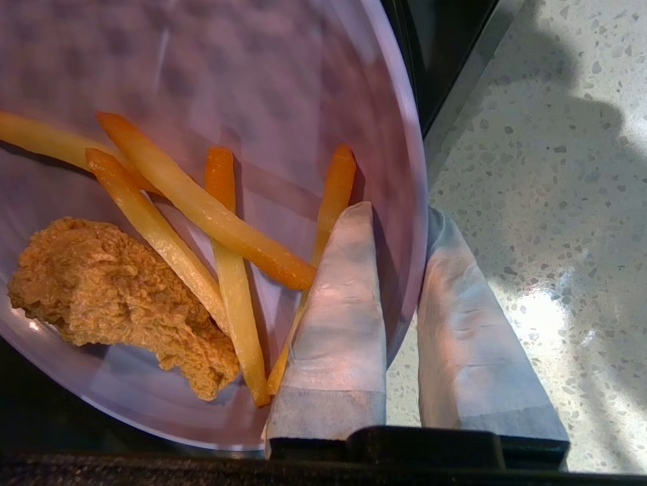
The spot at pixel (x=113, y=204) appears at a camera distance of 20.9 centimeters.
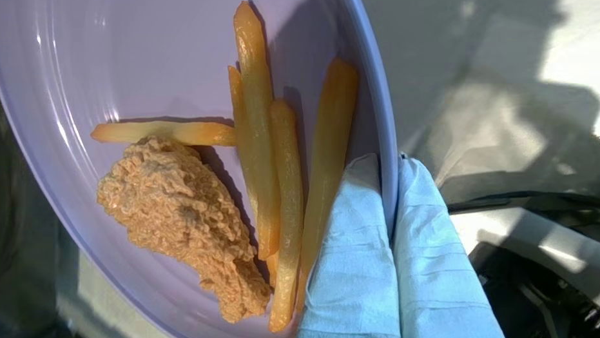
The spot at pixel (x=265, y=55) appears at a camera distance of 16.4 centimeters.
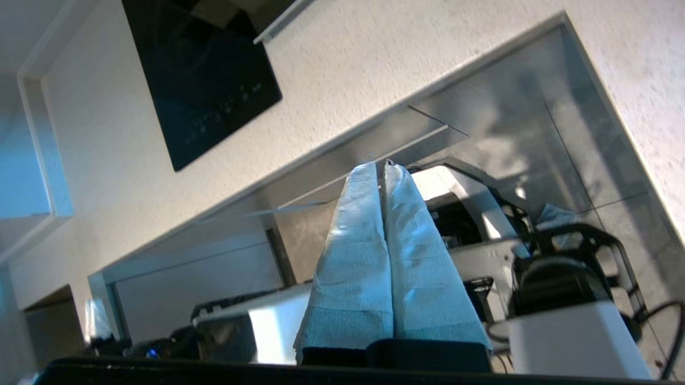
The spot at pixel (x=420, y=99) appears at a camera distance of 47.5 centimeters.
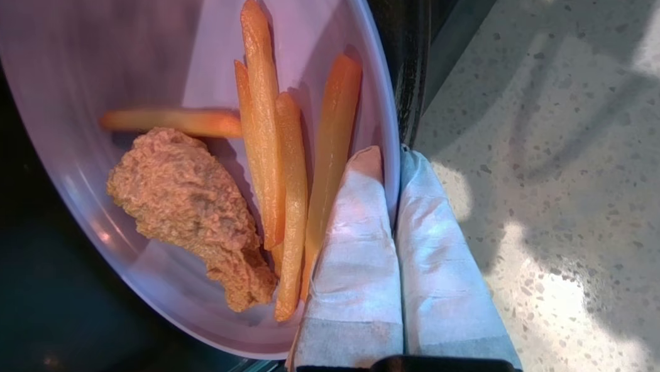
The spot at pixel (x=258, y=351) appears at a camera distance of 18.2 centimeters.
